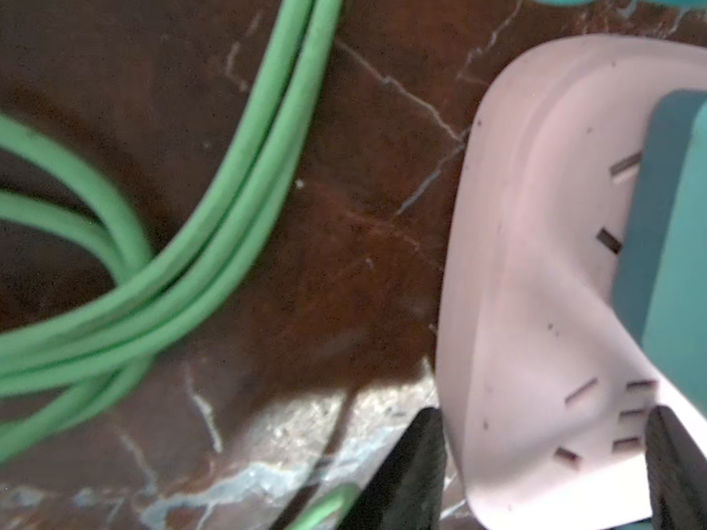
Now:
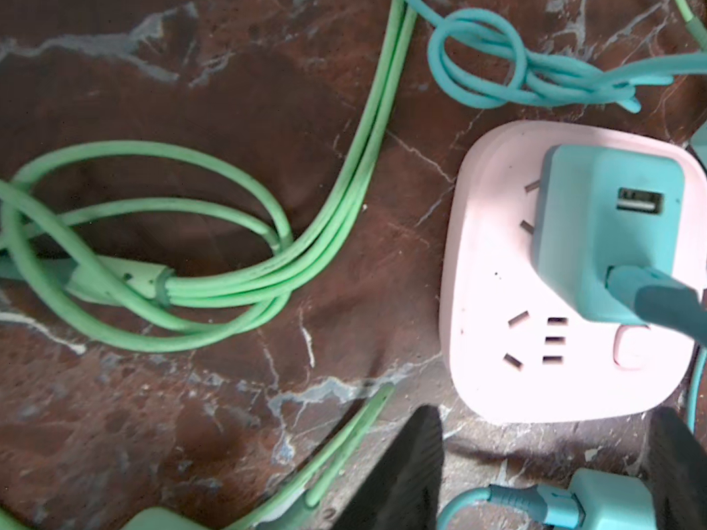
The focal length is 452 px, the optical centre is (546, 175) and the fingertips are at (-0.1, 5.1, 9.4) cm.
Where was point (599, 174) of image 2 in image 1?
out of view
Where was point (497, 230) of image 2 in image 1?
[556, 247]
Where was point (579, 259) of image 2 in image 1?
out of view
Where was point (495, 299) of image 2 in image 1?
[545, 370]
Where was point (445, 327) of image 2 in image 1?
[453, 402]
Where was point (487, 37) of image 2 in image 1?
out of view
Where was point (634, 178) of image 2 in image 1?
out of view
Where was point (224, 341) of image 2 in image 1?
[27, 449]
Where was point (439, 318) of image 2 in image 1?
[436, 367]
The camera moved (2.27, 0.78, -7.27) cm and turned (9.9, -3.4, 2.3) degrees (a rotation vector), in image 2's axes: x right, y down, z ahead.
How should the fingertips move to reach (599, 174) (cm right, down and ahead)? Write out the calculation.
Same point in image 1: out of view, so can't triangulate
Estimated depth: about 10.7 cm
Right of the camera = (x - centre x) * depth / focal length = (599 - 546) * 10.7 / 452 = 1.3 cm
Down from the camera = (y - centre y) * depth / focal length = (174 - 175) * 10.7 / 452 = 0.0 cm
Offset = (right, down, depth) - fingertips = (1.3, 0.0, 10.7) - (-0.1, 5.1, 9.4) = (1.4, -5.1, 1.3) cm
Would the fingertips close on that exact spot? no
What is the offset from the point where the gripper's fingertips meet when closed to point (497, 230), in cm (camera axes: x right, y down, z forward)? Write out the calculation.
Same point in image 1: (556, 247)
Lens distortion: small
Without the rotation = (556, 247) rotated by (-9.9, 3.4, -2.3) degrees = (589, 330)
Shift in y = 330 - 230 = 100 px
Pixels from centre = 330 - 175 = 155 px
Depth = (focal length * move down - pixels from centre * move ahead) / shift = (452 * 0.78 - 155 * (-7.27)) / 100 = (352.56 - (-1126.85)) / 100 = 1479.41 / 100 = 14.8 cm
Right of the camera = (x - centre x) * depth / focal length = (497 - 546) * 14.8 / 452 = -1.6 cm
Down from the camera = (y - centre y) * depth / focal length = (230 - 175) * 14.8 / 452 = 1.8 cm
Offset = (right, down, depth) - fingertips = (-1.6, 1.8, 14.8) - (-0.1, 5.1, 9.4) = (-1.5, -3.3, 5.4) cm
Would the fingertips close on that exact spot? no
